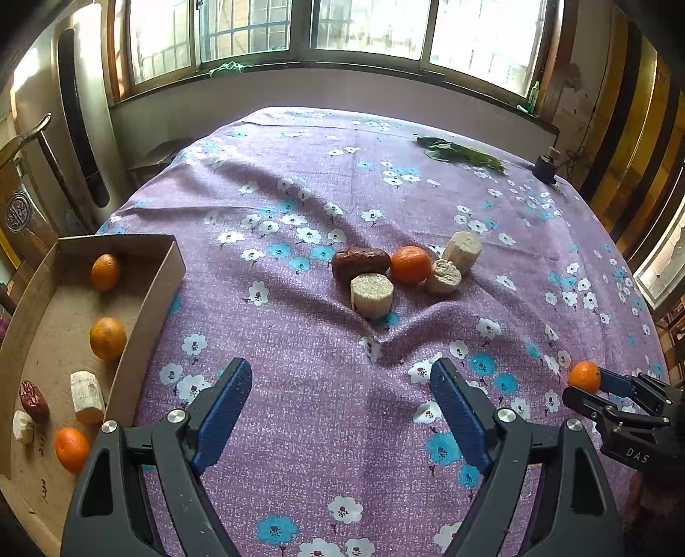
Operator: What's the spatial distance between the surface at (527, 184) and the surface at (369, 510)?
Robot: roughly 609 mm
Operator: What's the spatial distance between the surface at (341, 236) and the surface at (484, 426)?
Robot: roughly 220 mm
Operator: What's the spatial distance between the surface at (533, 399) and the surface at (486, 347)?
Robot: roughly 65 mm
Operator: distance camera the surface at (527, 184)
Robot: roughly 429 mm
